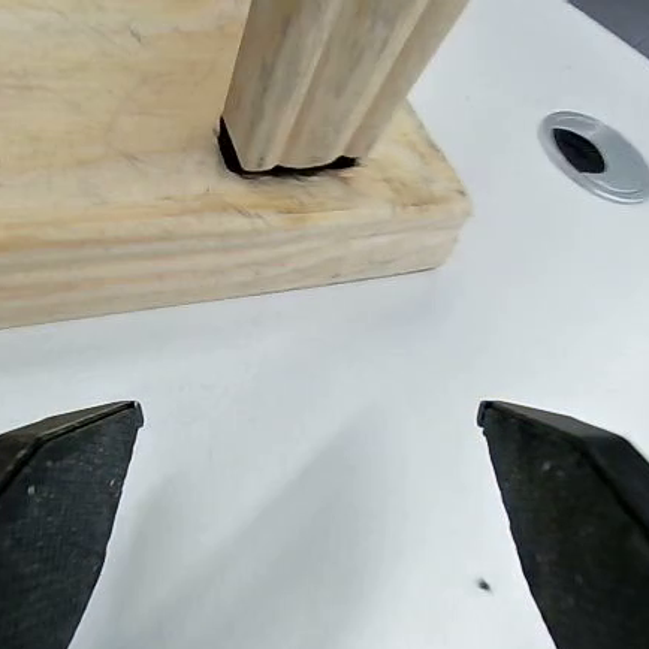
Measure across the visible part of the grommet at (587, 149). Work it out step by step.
Real span ≈ 6.6 cm
Endpoints: (548, 116), (647, 199)
Span in the image = √((647 − 548)² + (199 − 116)²) = 129 px
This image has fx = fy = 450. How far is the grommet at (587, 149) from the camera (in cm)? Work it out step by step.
Distance = focal length × real span / span in the image = 450 × 6.6 / 129 = 23.0 cm
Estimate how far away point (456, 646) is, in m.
0.116
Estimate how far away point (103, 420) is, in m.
0.084
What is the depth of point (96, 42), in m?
0.151
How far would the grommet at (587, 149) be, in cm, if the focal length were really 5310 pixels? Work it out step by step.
Distance = focal length × real span / span in the image = 5310 × 6.6 / 129 = 271.7 cm
